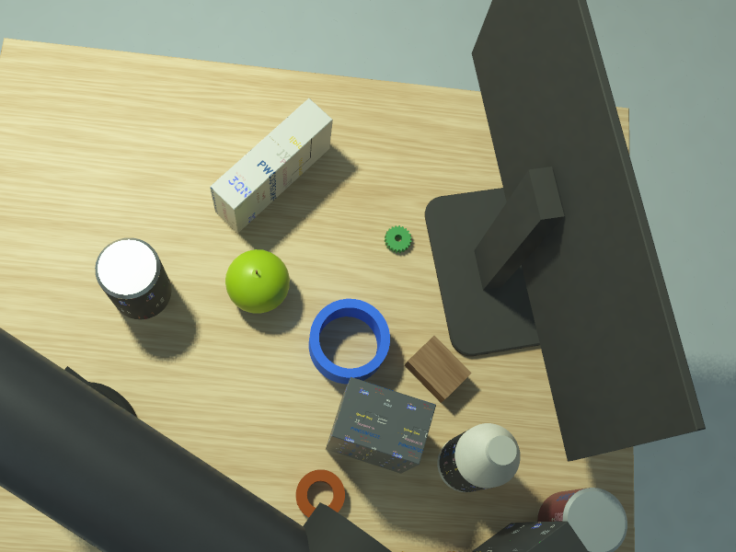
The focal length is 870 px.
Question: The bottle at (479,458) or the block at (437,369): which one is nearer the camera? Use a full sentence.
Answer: Comparing the bottle at (479,458) and the block at (437,369), the smaller distance from the camera belongs to the bottle.

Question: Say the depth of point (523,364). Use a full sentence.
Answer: The camera's distance to point (523,364) comes out to 44.2 inches.

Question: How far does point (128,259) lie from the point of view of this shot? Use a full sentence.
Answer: The scene depth at point (128,259) is 39.4 inches.

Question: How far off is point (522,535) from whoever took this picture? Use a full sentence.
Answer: Seen from the camera, point (522,535) lies at a depth of 36.7 inches.

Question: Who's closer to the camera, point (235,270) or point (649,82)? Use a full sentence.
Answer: Between point (235,270) and point (649,82), the one that comes first in depth is point (235,270).

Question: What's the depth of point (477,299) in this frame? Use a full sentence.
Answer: The distance between the lens and point (477,299) is 44.5 inches.

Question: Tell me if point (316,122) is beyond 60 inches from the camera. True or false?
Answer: False

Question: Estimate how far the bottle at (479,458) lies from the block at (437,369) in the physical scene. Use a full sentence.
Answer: Measured point to point, the block at (437,369) and the bottle at (479,458) are 7.1 inches apart.

